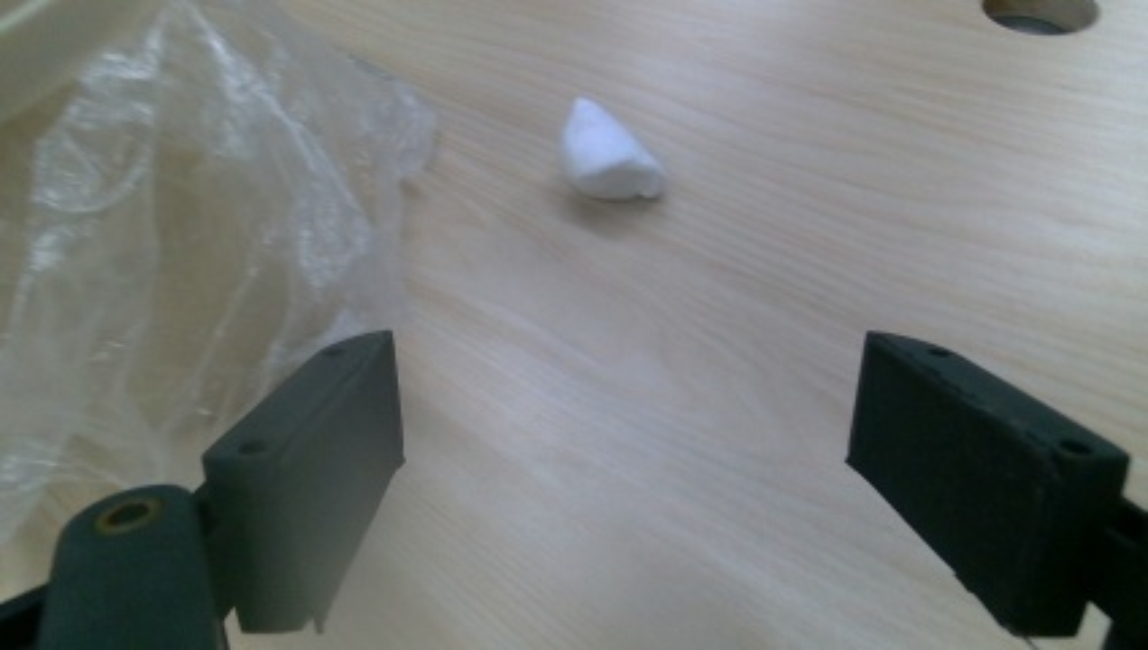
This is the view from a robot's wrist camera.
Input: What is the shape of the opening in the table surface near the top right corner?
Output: Round.
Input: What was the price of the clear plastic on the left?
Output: The price of the clear plastic cannot be determined from the photo.
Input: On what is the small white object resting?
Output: The small white object is resting on a light wood-grain surface.
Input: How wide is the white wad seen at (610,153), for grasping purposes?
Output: 3.0 cm.
